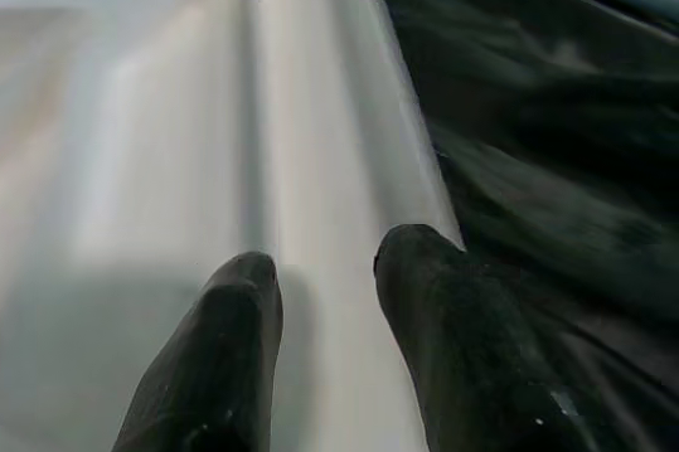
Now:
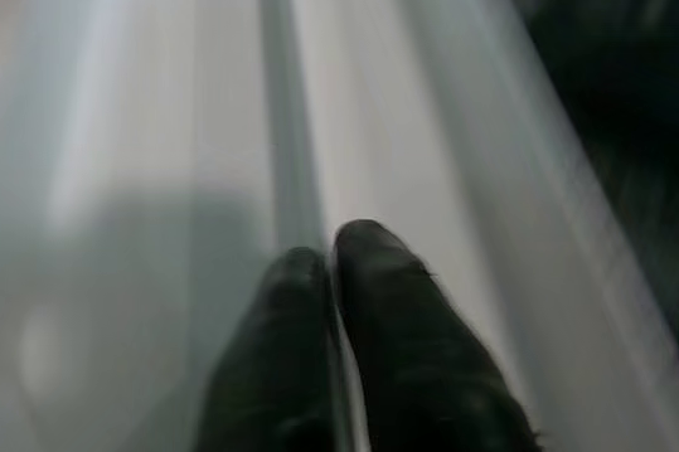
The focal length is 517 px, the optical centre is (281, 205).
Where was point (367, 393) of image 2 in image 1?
on the gripper
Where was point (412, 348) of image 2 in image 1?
on the gripper
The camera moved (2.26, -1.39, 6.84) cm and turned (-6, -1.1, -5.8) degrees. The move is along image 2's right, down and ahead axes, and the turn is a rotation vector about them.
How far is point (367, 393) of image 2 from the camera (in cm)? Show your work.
Same point in image 1: it moves with the camera, so can't triangulate
Depth by eye ≈ 6.7 cm
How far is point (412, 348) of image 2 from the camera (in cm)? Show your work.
Same point in image 1: it moves with the camera, so can't triangulate
Depth by eye ≈ 6.4 cm
